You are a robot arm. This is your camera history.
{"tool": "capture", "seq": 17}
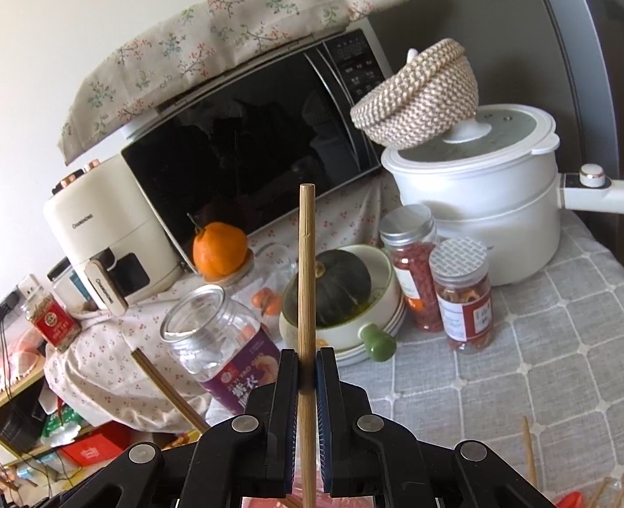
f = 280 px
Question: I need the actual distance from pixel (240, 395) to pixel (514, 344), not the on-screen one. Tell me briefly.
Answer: The estimated distance from pixel (514, 344) to pixel (240, 395) is 31.3 cm.

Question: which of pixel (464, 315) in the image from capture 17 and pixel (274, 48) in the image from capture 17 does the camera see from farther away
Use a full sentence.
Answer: Ranking pixel (464, 315) in the image from capture 17 and pixel (274, 48) in the image from capture 17 by depth, the farther comes out as pixel (274, 48) in the image from capture 17.

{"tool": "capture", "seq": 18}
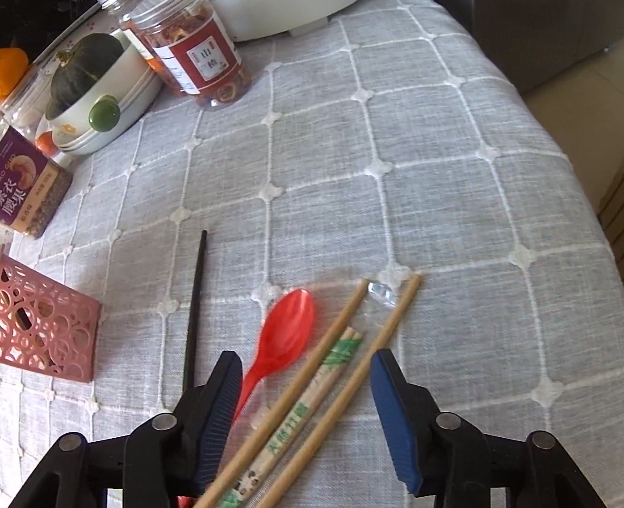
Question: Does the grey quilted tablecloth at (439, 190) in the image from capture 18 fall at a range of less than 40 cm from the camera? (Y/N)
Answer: Y

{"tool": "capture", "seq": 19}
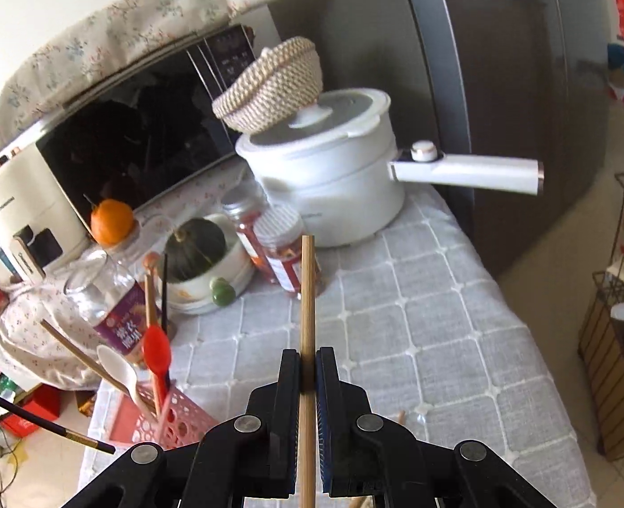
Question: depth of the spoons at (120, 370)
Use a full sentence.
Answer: In this image, the depth of the spoons at (120, 370) is roughly 27.6 cm.

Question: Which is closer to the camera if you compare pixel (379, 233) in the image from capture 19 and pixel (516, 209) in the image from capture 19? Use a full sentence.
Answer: Pixel (379, 233) in the image from capture 19 and pixel (516, 209) in the image from capture 19 differ in depth, and the closer of them is pixel (379, 233) in the image from capture 19.

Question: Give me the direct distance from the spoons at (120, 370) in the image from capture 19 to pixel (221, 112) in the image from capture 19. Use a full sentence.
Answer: The distance of the spoons at (120, 370) in the image from capture 19 from pixel (221, 112) in the image from capture 19 is about 36.7 cm.

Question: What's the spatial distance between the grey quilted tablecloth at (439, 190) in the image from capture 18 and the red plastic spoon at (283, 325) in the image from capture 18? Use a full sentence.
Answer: In the real scene, the grey quilted tablecloth at (439, 190) in the image from capture 18 and the red plastic spoon at (283, 325) in the image from capture 18 are separated by 11.8 cm, point to point.

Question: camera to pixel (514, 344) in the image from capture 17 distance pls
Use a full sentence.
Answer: Along the camera's viewing axis, pixel (514, 344) in the image from capture 17 is 30.7 cm out.

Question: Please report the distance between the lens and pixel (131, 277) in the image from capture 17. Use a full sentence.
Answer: The z-distance from the camera to pixel (131, 277) in the image from capture 17 is 58.5 cm.

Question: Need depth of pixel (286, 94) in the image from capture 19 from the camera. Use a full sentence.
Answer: In camera coordinates, pixel (286, 94) in the image from capture 19 has a depth of 40.0 cm.

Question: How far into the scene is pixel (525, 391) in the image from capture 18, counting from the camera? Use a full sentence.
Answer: Measured from the camera, pixel (525, 391) in the image from capture 18 is 12.4 cm away.

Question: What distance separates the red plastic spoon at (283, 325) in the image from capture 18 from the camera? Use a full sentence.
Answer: Looking through the camera, the red plastic spoon at (283, 325) in the image from capture 18 is about 16.8 cm away.

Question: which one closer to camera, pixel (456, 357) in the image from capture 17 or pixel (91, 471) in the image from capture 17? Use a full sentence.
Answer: Of pixel (456, 357) in the image from capture 17 and pixel (91, 471) in the image from capture 17, nearest the camera position is pixel (456, 357) in the image from capture 17.

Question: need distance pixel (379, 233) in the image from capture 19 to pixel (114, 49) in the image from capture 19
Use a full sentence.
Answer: Measured in 3D, the distance from pixel (379, 233) in the image from capture 19 to pixel (114, 49) in the image from capture 19 is 56.3 cm.

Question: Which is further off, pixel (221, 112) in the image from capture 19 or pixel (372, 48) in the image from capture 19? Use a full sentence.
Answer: From the camera's viewpoint, the farther of pixel (221, 112) in the image from capture 19 and pixel (372, 48) in the image from capture 19 is pixel (372, 48) in the image from capture 19.

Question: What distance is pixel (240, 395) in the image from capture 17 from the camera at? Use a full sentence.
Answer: The depth at pixel (240, 395) in the image from capture 17 is 33.0 cm.

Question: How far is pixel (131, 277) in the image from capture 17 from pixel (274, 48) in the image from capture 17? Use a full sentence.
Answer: Pixel (131, 277) in the image from capture 17 and pixel (274, 48) in the image from capture 17 sit about 49.9 cm from each other.

